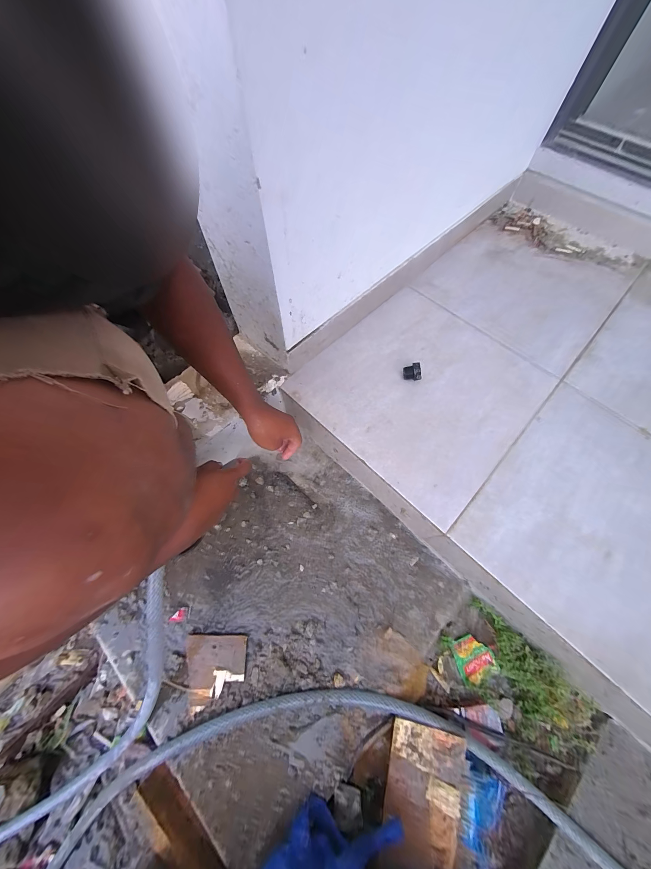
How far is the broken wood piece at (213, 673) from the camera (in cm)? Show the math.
Opposite edges: (196, 634), (196, 712)
Real size ≈ 13.1 cm
Apparent size = 712 − 634 = 78 px
Focal length ≈ 270 px
Distance from the camera = focal length × real size / apparent size = 270 × 13.1 / 78 = 45.3 cm
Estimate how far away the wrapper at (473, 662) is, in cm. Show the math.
Opposite edges: (459, 638), (479, 683)
Real size ≈ 9.2 cm
Apparent size = √((479 − 459)² + (683 − 638)²) = 49 px
Distance from the camera = focal length × real size / apparent size = 270 × 9.2 / 49 = 50.7 cm
